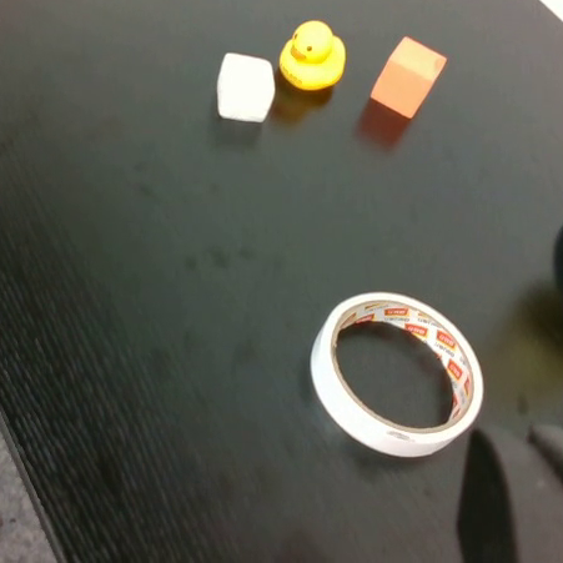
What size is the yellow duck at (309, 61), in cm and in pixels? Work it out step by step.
Real size ~ 4.2 cm
Edge pixels: (289, 82), (335, 36)
Size in pixels = sqrt((335 - 289)**2 + (82 - 36)**2) = 65 px
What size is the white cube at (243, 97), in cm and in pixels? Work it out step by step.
Real size ~ 4.1 cm
Edge pixels: (240, 120), (251, 56)
Size in pixels = sqrt((251 - 240)**2 + (120 - 56)**2) = 65 px
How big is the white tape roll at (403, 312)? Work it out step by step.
Real size ~ 8.6 cm
Edge pixels: (332, 311), (458, 436)
Size in pixels = sqrt((458 - 332)**2 + (436 - 311)**2) = 177 px
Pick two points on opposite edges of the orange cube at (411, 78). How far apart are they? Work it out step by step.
Real size ~ 3.3 cm
Edge pixels: (386, 65), (430, 89)
Size in pixels = sqrt((430 - 386)**2 + (89 - 65)**2) = 50 px
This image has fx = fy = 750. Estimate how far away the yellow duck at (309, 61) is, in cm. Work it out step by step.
Depth = focal length * real size / size in pixels = 750 * 4.2 / 65 = 48.5 cm
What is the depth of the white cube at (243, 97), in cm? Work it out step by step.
Depth = focal length * real size / size in pixels = 750 * 4.1 / 65 = 47.3 cm
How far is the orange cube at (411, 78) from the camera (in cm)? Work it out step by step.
Depth = focal length * real size / size in pixels = 750 * 3.3 / 50 = 49.5 cm
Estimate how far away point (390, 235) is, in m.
0.463
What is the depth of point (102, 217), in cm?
42.0
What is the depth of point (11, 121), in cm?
44.5
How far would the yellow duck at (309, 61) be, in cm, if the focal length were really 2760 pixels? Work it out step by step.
Depth = focal length * real size / size in pixels = 2760 * 4.2 / 65 = 178.3 cm
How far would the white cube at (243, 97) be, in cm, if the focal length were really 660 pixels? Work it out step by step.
Depth = focal length * real size / size in pixels = 660 * 4.1 / 65 = 41.6 cm
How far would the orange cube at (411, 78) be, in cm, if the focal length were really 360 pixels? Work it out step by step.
Depth = focal length * real size / size in pixels = 360 * 3.3 / 50 = 23.8 cm
